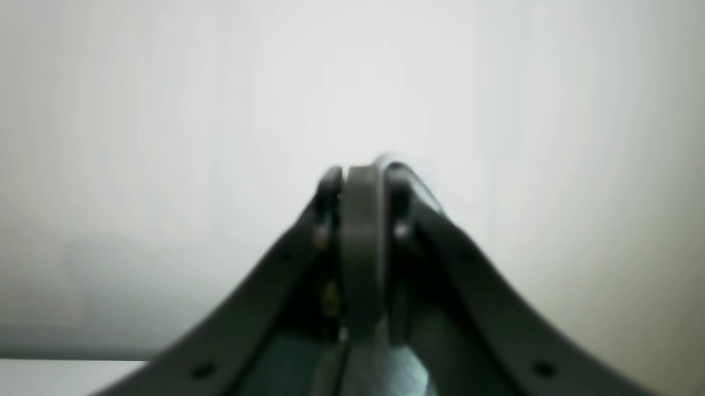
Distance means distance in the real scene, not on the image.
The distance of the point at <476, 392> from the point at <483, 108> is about 57 centimeters.
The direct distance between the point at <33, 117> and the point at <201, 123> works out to 20 centimeters.
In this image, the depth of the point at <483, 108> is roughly 59 centimeters.
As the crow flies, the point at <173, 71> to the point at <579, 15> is 52 centimeters.
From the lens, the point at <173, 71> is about 55 centimeters away.
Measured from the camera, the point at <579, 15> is 55 centimeters away.
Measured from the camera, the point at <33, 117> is 56 centimeters away.
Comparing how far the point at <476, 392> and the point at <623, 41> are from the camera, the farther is the point at <623, 41>.
